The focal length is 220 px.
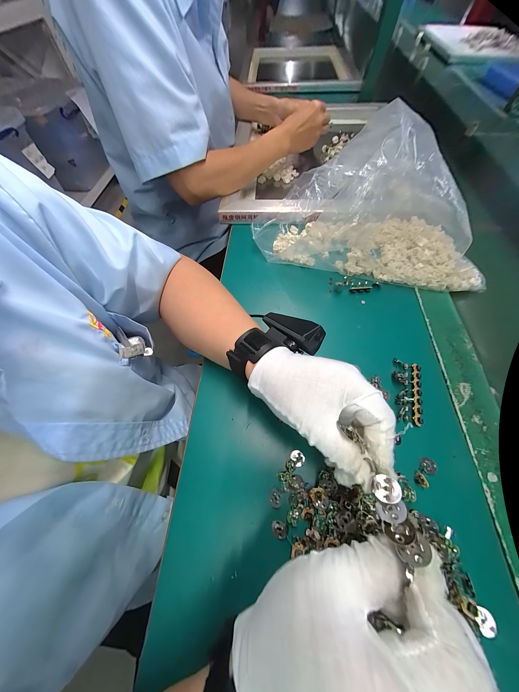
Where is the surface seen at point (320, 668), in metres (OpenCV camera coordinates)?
(0.026, 0.135, 0.092)

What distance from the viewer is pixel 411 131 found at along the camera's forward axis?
25.4 cm

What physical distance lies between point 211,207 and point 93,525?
603 mm

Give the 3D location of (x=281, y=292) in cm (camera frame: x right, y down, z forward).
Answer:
(4.2, -10.4, 42.0)

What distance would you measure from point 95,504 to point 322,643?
178 mm

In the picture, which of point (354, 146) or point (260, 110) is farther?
point (260, 110)

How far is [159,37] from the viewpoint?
0.956 feet

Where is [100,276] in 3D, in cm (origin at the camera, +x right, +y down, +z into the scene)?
(-15.7, -6.8, 21.6)

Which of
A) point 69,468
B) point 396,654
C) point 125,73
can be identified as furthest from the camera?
point 125,73

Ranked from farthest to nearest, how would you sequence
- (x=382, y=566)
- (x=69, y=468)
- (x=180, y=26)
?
1. (x=180, y=26)
2. (x=69, y=468)
3. (x=382, y=566)

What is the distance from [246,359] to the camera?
0.203 metres

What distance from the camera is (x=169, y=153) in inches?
13.49

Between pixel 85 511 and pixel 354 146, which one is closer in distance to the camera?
pixel 85 511

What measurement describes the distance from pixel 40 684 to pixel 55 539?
0.092 metres

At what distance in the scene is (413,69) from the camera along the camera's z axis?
104.1 centimetres

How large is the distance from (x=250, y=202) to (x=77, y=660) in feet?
1.917

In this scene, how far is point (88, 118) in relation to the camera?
149.4 centimetres

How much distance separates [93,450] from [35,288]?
133mm

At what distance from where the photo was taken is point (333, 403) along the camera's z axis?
6.16 inches

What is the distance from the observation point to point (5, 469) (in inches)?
5.73

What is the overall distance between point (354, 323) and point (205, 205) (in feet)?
1.517

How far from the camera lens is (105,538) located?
186mm

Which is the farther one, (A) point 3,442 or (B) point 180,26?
(B) point 180,26
